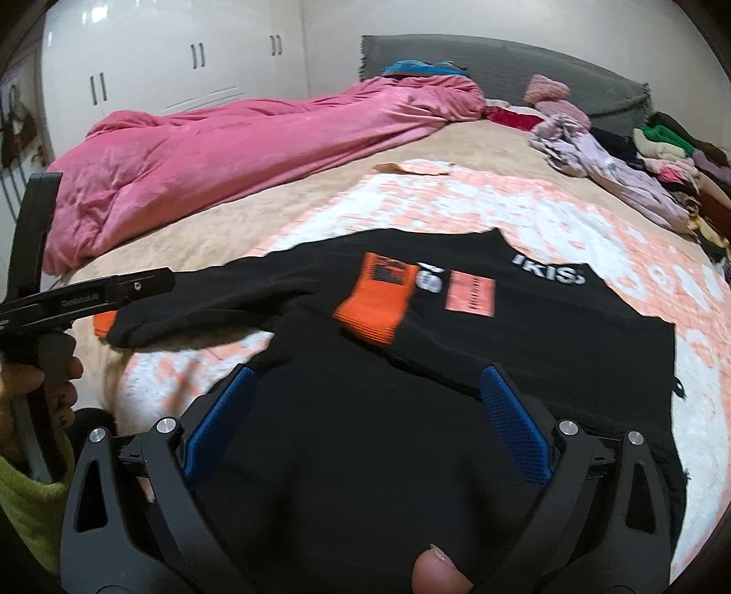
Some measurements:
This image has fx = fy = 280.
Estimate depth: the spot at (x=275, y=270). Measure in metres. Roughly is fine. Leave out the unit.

0.29

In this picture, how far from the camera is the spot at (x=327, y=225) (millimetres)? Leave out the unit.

379

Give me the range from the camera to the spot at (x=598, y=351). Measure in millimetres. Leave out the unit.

184

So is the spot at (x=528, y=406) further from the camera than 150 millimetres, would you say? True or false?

False

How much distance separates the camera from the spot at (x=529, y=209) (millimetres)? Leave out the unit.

410

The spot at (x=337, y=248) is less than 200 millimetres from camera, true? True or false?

False

